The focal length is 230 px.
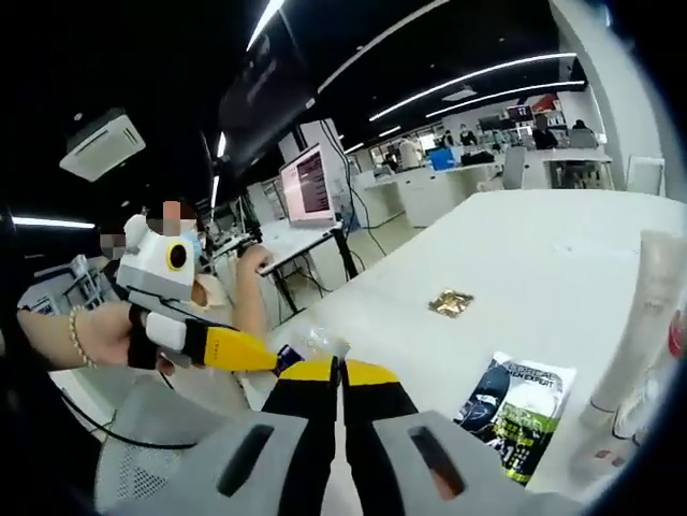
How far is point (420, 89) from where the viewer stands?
12.172ft

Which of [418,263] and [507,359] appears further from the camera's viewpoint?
[418,263]

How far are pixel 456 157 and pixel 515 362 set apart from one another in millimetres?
2869

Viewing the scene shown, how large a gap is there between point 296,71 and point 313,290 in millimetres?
2027

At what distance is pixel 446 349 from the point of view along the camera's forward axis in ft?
0.887

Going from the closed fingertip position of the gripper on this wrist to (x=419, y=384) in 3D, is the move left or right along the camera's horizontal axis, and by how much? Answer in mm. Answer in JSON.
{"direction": "right", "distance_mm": 86}

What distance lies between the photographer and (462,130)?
14.857ft

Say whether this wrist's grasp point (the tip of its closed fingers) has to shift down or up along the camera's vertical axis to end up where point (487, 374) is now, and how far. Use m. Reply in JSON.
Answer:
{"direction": "down", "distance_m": 0.080}

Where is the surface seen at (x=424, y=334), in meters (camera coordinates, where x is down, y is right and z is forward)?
(0.116, 0.128, 0.315)

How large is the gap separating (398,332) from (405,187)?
110.93 inches

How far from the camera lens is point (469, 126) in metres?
4.340

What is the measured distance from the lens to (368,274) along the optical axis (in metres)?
0.589

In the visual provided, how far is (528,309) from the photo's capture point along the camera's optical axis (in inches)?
9.85

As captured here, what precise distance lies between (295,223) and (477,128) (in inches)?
227.64

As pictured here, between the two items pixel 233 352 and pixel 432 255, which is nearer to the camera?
pixel 233 352

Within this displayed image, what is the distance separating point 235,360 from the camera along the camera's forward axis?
0.395ft

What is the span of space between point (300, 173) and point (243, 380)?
2.033ft

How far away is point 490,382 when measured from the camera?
188mm

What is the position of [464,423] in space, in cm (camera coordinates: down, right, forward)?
(16.7, 12.6, 16.0)

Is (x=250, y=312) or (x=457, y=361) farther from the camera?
(x=250, y=312)

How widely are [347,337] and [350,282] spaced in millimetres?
217

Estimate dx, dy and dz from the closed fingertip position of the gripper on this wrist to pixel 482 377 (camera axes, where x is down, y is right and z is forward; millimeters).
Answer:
(83, 153, 71)

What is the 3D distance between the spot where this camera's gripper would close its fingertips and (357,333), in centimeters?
26.7

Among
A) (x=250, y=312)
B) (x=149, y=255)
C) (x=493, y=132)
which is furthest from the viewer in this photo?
(x=493, y=132)

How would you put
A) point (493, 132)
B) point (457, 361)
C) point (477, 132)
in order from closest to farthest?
point (457, 361) → point (493, 132) → point (477, 132)

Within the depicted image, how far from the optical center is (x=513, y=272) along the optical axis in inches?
13.42

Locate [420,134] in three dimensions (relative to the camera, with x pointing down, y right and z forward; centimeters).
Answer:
(-311.2, 200.6, 486.2)
